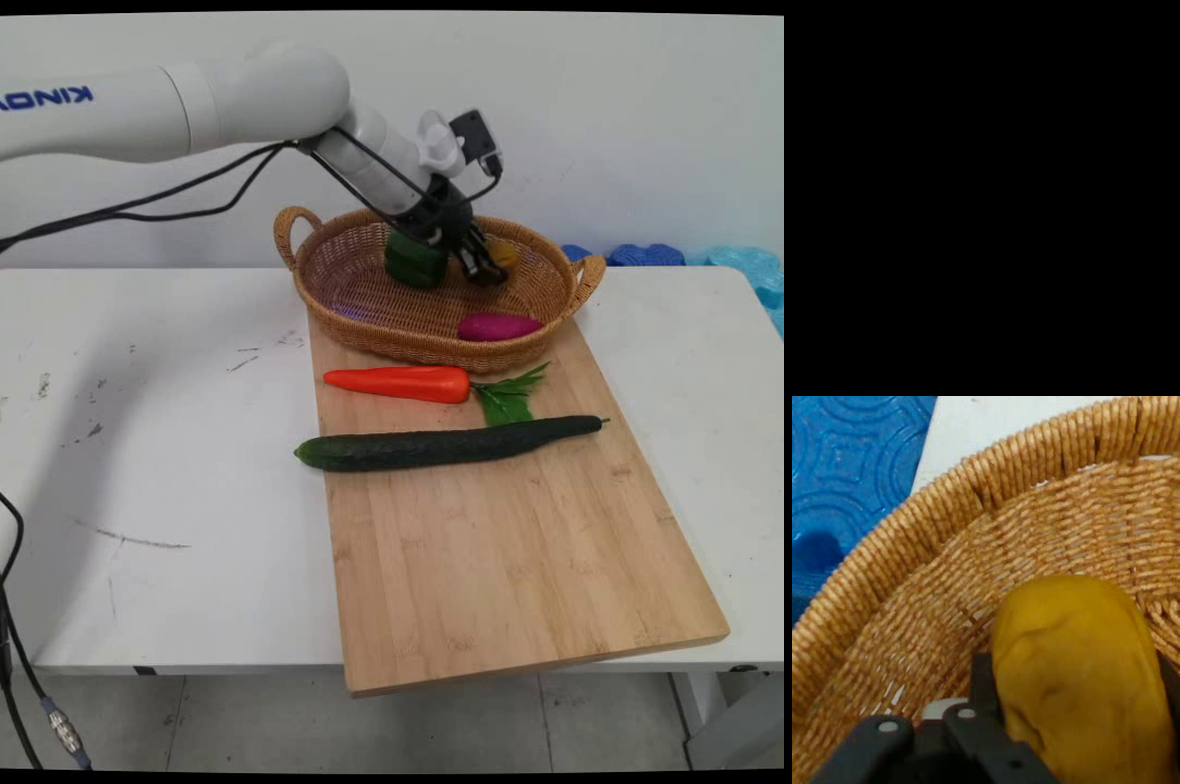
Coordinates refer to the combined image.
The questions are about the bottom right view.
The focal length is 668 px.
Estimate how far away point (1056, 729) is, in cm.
15.4
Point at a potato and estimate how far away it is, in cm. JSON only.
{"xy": [1081, 689], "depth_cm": 15.6}
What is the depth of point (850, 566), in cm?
20.4
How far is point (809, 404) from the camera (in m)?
0.409
